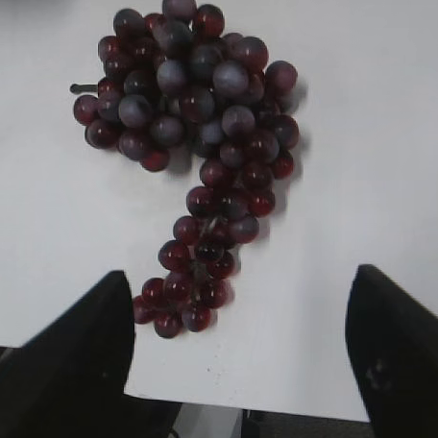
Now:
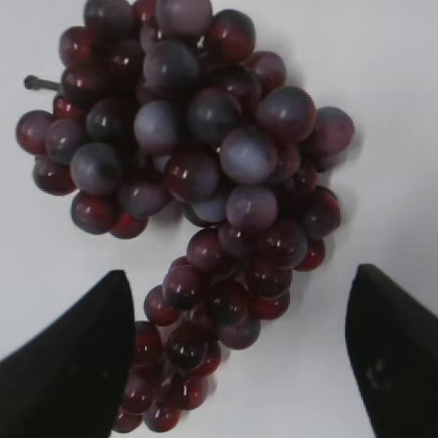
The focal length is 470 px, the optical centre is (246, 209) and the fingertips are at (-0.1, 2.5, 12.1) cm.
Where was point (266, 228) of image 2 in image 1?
[249, 132]
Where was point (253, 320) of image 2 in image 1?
[252, 218]
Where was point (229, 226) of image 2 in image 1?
[225, 144]
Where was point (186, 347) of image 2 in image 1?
[208, 247]
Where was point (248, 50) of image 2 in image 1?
[220, 27]
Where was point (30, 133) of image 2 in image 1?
[84, 108]
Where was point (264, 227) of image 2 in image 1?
[248, 132]
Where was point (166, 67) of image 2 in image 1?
[172, 35]
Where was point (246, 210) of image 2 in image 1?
[234, 120]
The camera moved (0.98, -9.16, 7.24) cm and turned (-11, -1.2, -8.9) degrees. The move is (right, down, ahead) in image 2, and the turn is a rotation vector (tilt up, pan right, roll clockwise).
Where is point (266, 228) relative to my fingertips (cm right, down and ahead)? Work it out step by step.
In image 1: (249, 132)
Lens distortion: small
With the camera's turn undone = (249, 132) rotated by (11, 1.2, 8.9) degrees = (279, 38)
Disparity in y = 38 - 228 = -190 px
Pixels from centre = 38 - 209 = -171 px
Depth = (focal length × move down - pixels from centre × move ahead) / disparity = (470 × (-9.16) - (-171) × 7.24) / (-190) = (-4305.2 - (-1238.04)) / (-190) = -3067.16 / (-190) = 16.1 cm
Right of the camera = (x - centre x) × depth / focal length = (266 - 246) × 16.1 / 470 = 0.7 cm
Down from the camera = (y - centre y) × depth / focal length = (228 - 209) × 16.1 / 470 = 0.7 cm
From the fingertips = (right, down, depth) - fingertips = (0.7, 0.7, 16.1) - (-0.1, 2.5, 12.1) = (0.8, -1.8, 4.0) cm
If I closed now, would that point be between the fingertips? no
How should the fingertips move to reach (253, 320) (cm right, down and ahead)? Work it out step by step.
In image 1: (252, 218)
Lens distortion: small
With the camera's turn undone = (252, 218) rotated by (11, 1.2, 8.9) degrees = (268, 129)
Disparity in y = 129 - 320 = -191 px
Pixels from centre = 129 - 209 = -80 px
Depth = (focal length × move down - pixels from centre × move ahead) / disparity = (470 × (-9.16) - (-80) × 7.24) / (-191) = (-4305.2 - (-579.2)) / (-191) = -3726 / (-191) = 19.5 cm
Right of the camera = (x - centre x) × depth / focal length = (253 - 246) × 19.5 / 470 = 0.3 cm
Down from the camera = (y - centre y) × depth / focal length = (320 - 209) × 19.5 / 470 = 4.6 cm
From the fingertips = (right, down, depth) - fingertips = (0.3, 4.6, 19.5) - (-0.1, 2.5, 12.1) = (0.4, 2.1, 7.4) cm
If I closed now, would that point be between the fingertips? no
